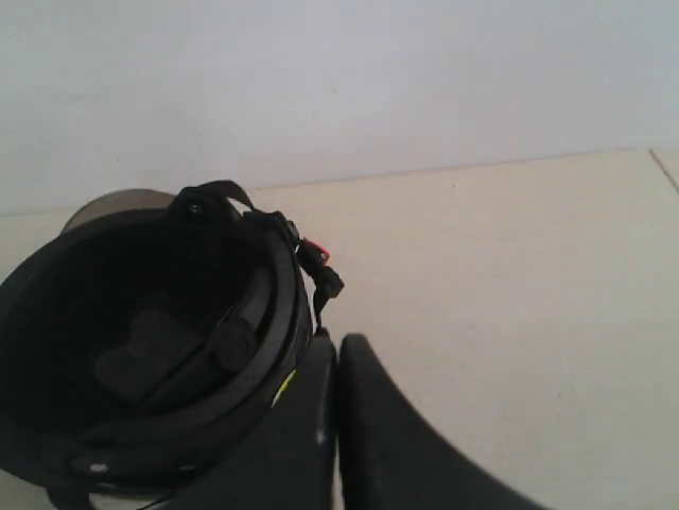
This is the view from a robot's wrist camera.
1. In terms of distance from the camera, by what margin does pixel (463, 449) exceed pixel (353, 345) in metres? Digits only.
0.302
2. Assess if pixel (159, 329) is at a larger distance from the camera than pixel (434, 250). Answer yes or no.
No.
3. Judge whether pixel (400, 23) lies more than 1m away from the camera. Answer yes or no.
No.
